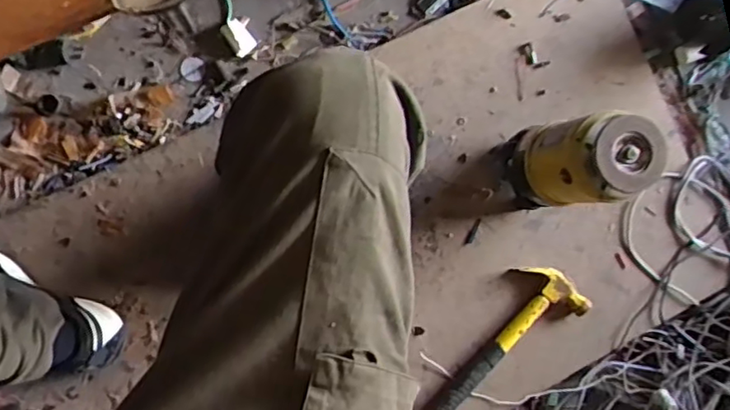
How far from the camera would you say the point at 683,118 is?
3.603 feet

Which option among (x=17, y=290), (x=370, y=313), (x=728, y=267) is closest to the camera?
(x=370, y=313)

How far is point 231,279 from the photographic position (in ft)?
1.287

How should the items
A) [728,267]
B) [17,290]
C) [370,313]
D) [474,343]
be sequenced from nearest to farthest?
[370,313] → [17,290] → [474,343] → [728,267]

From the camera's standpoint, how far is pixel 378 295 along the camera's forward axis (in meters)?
0.398

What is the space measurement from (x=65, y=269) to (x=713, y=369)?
3.753ft

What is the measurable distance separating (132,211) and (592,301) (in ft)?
2.439

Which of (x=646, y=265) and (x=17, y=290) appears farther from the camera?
(x=646, y=265)

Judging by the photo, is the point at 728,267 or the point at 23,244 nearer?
the point at 23,244

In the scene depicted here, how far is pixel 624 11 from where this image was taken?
105.3 centimetres

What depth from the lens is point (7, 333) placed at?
67.2cm

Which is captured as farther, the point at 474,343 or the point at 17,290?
the point at 474,343

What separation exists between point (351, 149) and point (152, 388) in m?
0.202

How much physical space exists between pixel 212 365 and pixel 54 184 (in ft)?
2.086

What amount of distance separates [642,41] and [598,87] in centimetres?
14.0

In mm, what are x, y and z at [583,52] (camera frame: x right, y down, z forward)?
(362, -253, 1019)

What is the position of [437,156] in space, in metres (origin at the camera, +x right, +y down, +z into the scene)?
(0.115, -0.078, 0.980)

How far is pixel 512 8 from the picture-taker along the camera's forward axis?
3.288 ft

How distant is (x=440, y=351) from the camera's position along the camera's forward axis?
3.176 ft

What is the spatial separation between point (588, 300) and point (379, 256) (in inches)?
27.71

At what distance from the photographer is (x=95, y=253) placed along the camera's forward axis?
0.886 metres

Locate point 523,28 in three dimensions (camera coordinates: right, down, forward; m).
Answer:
(0.258, -0.287, 1.000)

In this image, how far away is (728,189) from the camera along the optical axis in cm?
113.0
